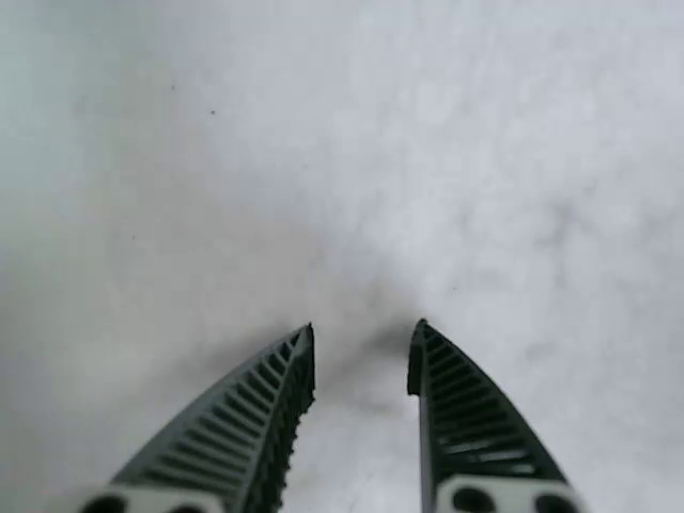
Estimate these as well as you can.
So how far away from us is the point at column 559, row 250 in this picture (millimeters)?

124 millimeters

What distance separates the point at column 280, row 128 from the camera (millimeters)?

129 millimeters

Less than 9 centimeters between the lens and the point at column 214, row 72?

no

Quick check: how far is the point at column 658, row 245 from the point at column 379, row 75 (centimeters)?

8.3 centimeters

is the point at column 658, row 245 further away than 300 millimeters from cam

no

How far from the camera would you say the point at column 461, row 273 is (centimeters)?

12.6 centimeters

